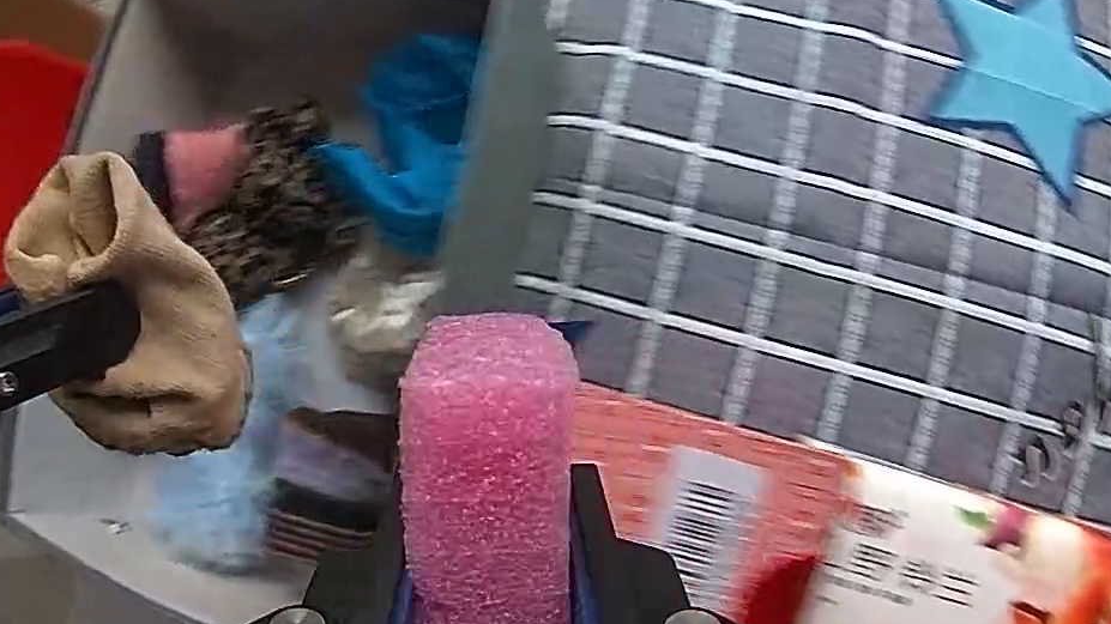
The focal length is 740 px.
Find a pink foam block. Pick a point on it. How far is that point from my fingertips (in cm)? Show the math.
Where the fingertips would meet: at (502, 500), depth: about 12.9 cm
Pink foam block: at (491, 383), depth: about 9.2 cm
Forward = object depth - fingertip depth = 9.2 - 12.9 = -3.7 cm
Right of the fingertips: about -0.2 cm
Down from the fingertips: about -2.6 cm
Total distance = sqrt(forward^2 + right^2 + down^2) = sqrt((-3.7)^2 + (-0.2)^2 + (-2.6)^2) = 4.5 cm
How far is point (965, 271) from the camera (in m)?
0.280
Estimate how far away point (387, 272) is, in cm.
31.5
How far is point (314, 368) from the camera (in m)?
0.352
